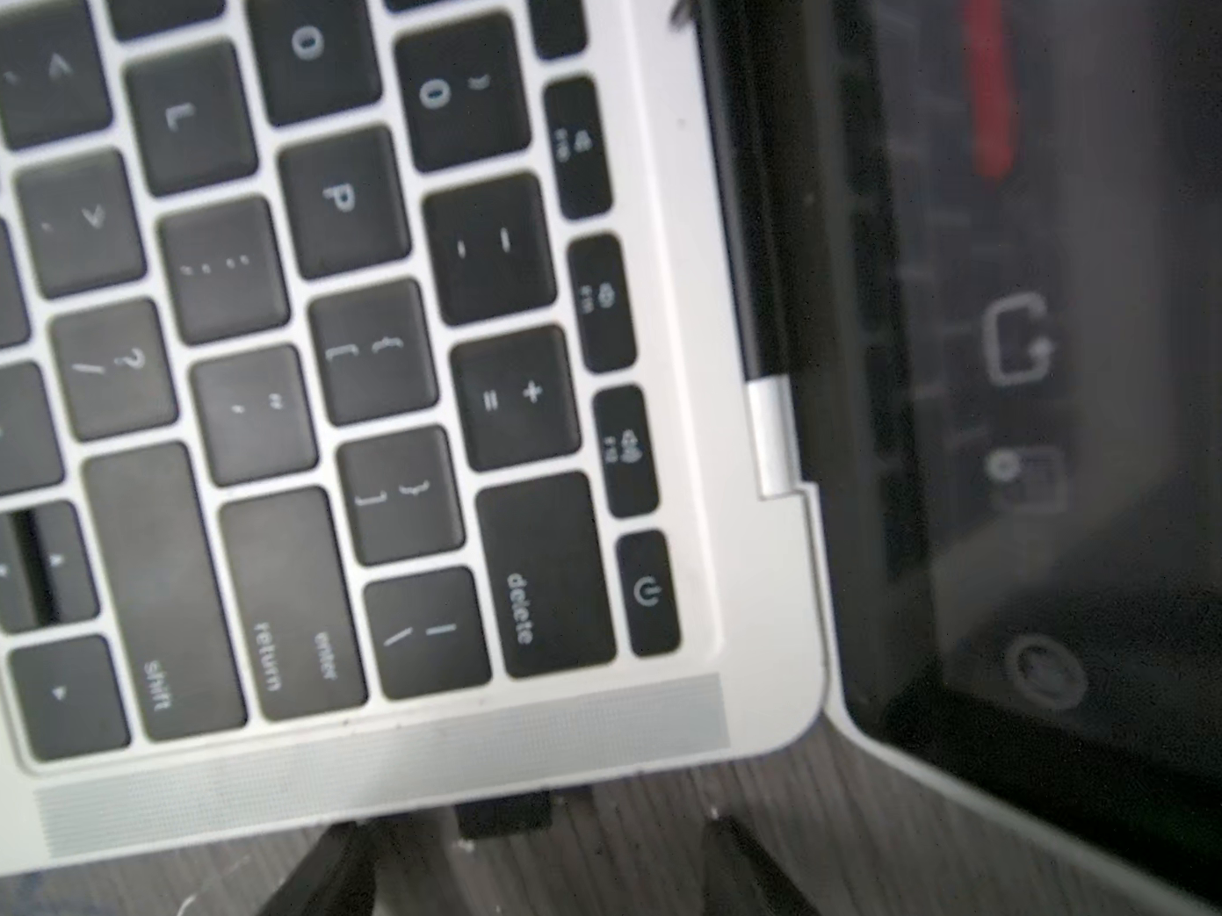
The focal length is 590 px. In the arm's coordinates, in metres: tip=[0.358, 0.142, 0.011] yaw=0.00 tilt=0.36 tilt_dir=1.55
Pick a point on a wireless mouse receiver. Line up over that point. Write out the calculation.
Wireless mouse receiver: pixel (504, 814)
Spot straight below the gripper: (549, 844)
Error right in the image ≈ -0.007 m
Error up in the image ≈ 0.007 m
Image right, in the arm's axes = (cos(yaw), sin(yaw)) = (cos(0.00), sin(0.00)) = (1.000, 0.000)
Image up, in the arm's axes = (-sin(yaw), cos(yaw)) = (0.000, 1.000)
Move = error right · image right + error up · image up = -0.007 · (1.000, 0.000) + 0.007 · (0.000, 1.000) = (-0.007, 0.007) m
Goal = tip + move = (0.358, 0.142) + (-0.007, 0.007) = (0.351, 0.149) m
Length of the move = √((-0.007)² + 0.007²) = 0.010 m
Lined up to begin with (within 0.02 m)? 0.010 < 0.02, so yes
